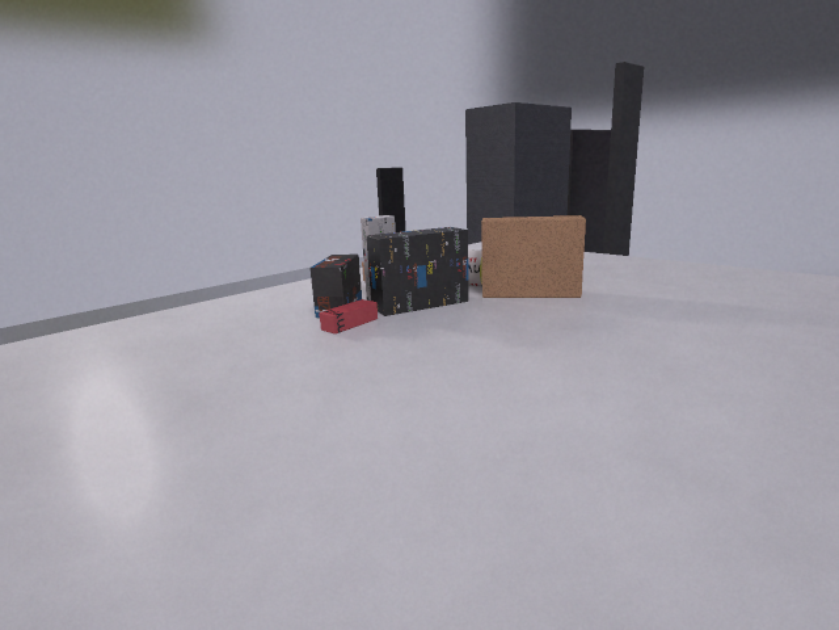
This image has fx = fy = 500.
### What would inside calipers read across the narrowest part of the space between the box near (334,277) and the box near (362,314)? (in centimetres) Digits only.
1

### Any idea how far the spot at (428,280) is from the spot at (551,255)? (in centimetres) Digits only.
14

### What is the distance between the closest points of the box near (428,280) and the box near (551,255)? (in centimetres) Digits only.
2

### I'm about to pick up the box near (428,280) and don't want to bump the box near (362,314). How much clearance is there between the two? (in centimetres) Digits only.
1

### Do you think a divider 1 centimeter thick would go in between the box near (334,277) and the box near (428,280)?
Yes.

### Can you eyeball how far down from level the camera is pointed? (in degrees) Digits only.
17

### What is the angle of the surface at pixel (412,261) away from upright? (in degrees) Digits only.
0

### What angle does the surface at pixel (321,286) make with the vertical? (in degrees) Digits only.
0

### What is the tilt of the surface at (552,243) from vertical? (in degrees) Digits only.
0

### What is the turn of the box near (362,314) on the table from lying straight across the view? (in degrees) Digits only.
49

